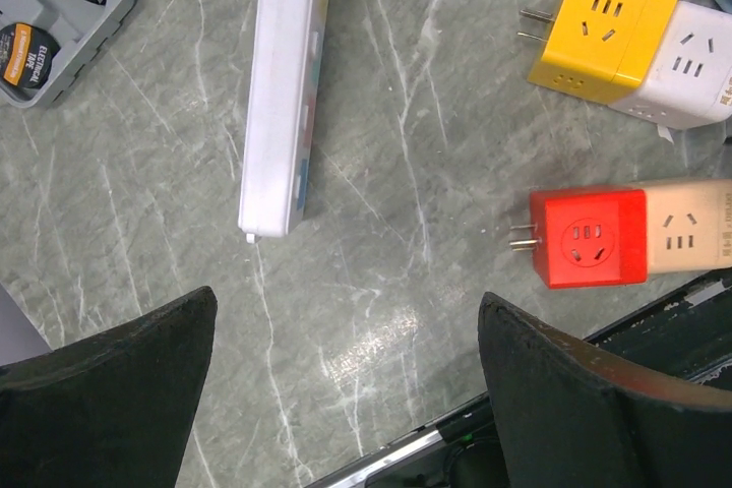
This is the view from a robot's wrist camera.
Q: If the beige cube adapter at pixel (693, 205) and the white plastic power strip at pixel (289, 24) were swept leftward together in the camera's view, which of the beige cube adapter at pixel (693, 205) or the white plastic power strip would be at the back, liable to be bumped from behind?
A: the beige cube adapter
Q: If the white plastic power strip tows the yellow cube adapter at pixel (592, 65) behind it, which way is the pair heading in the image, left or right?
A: left
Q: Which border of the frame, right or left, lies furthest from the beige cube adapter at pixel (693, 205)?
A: left
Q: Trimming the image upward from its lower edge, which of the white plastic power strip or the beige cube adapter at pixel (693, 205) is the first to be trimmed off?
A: the beige cube adapter
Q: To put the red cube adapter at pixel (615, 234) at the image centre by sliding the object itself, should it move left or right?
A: left
